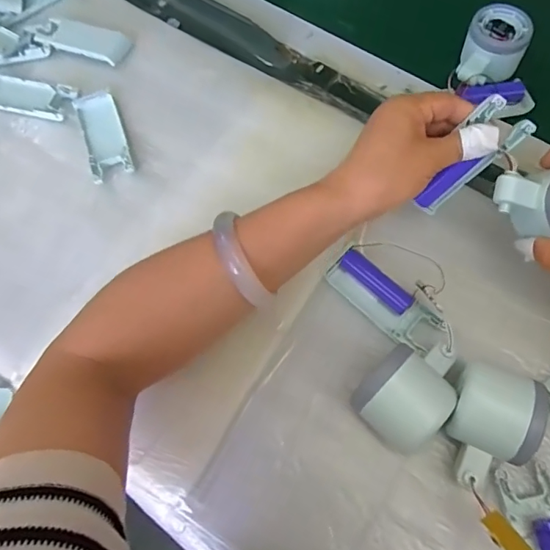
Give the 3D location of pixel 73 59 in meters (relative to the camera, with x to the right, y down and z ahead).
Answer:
(-0.212, -0.232, 0.504)

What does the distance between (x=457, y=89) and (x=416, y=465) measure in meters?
0.338

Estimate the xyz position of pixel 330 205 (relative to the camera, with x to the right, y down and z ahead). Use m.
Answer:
(0.037, -0.046, 0.297)

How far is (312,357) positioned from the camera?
0.378 metres

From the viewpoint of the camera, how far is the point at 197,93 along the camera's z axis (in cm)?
46.4

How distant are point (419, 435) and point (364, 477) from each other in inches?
2.57

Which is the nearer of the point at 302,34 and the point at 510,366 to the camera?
the point at 510,366

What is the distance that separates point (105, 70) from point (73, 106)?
0.053m

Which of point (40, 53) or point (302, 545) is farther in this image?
point (40, 53)

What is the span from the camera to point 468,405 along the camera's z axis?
304 millimetres

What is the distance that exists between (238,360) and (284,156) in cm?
19.0

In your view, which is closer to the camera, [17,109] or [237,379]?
[237,379]

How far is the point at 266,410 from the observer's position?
0.371 m

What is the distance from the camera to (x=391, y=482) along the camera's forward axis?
340 mm

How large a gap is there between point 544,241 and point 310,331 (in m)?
0.188

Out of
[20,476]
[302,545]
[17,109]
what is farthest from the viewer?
[17,109]

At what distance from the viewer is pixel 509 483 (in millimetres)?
326

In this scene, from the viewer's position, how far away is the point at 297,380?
376mm

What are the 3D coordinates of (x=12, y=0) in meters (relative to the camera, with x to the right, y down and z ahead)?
(-0.293, -0.312, 0.535)

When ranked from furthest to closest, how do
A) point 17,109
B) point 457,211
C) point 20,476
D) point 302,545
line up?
point 17,109
point 457,211
point 302,545
point 20,476

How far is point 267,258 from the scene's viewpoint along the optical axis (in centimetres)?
30.8

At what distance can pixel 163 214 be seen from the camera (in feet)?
1.381

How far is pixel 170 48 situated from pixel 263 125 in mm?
153
